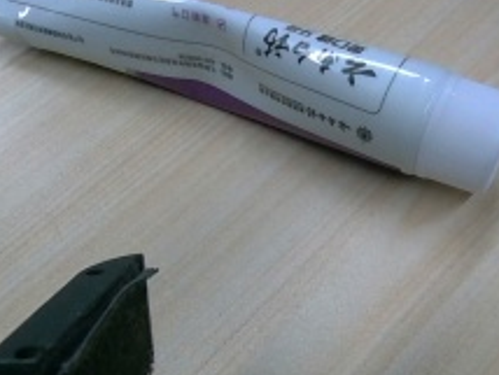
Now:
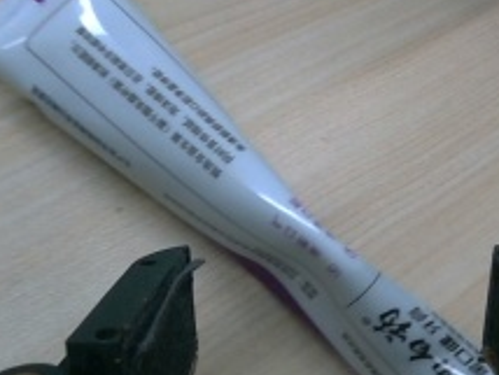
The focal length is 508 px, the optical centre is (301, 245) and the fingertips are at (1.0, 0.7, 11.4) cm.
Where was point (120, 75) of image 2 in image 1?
out of view
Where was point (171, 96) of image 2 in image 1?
out of view
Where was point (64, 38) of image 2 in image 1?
out of view
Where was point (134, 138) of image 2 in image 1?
[77, 15]
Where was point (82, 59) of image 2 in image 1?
out of view
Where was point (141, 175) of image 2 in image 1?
[91, 44]
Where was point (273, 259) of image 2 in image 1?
[195, 60]
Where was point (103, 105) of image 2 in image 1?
[55, 5]
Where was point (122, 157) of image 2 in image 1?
[76, 36]
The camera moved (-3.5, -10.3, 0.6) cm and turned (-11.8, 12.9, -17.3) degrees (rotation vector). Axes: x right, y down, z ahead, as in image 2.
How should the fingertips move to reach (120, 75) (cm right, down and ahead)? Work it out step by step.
In image 1: out of view, so can't triangulate
Estimated depth ≈ 12.0 cm
Right of the camera = (x - centre x) * depth / focal length = (120 - 301) * 12.0 / 508 = -4.3 cm
Down from the camera = (y - centre y) * depth / focal length = (75 - 245) * 12.0 / 508 = -4.0 cm
From the fingertips = (right, down, depth) - fingertips = (-4.3, -4.0, 12.0) - (1.0, 0.7, 11.4) = (-5.3, -4.7, 0.6) cm
Would the fingertips close on that exact spot? no
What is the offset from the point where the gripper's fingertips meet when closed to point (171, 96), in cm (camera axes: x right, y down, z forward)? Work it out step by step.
In image 1: out of view, so can't triangulate
Estimated depth ≈ 11.9 cm
Right of the camera = (x - centre x) * depth / focal length = (171 - 301) * 11.9 / 508 = -3.0 cm
Down from the camera = (y - centre y) * depth / focal length = (96 - 245) * 11.9 / 508 = -3.5 cm
From the fingertips = (right, down, depth) - fingertips = (-3.0, -3.5, 11.9) - (1.0, 0.7, 11.4) = (-4.0, -4.2, 0.5) cm
Would the fingertips close on that exact spot? no
